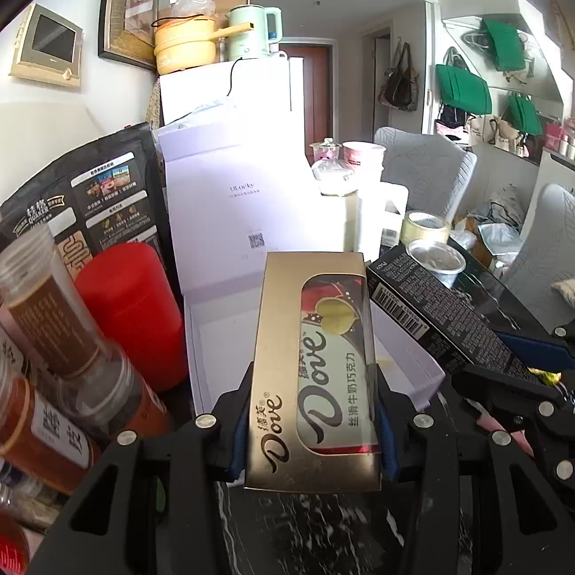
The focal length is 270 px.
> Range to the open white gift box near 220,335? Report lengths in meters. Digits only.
0.338
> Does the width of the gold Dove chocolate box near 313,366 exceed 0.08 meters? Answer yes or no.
No.
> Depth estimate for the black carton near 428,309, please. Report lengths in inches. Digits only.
4.5
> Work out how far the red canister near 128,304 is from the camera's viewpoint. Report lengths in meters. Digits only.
0.198
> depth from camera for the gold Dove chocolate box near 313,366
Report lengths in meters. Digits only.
0.091
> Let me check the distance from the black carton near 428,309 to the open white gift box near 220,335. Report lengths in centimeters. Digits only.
28.4
